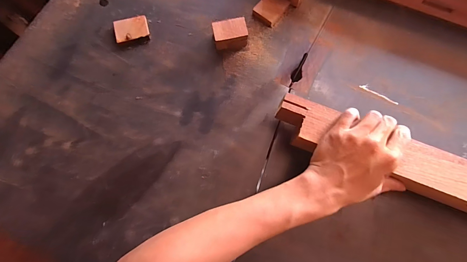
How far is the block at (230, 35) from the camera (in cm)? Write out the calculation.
Opposite edges: (213, 33), (248, 33)
Real size ≈ 6.0 cm
Size in pixels = 248 - 213 = 35 px
Focal length ≈ 250 px
Depth = focal length * real size / size in pixels = 250 * 6.0 / 35 = 42.9 cm
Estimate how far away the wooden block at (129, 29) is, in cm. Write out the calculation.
Opposite edges: (114, 32), (147, 24)
Real size ≈ 6.0 cm
Size in pixels = sqrt((147 - 114)^2 + (32 - 24)^2) = 34 px
Depth = focal length * real size / size in pixels = 250 * 6.0 / 34 = 44.1 cm
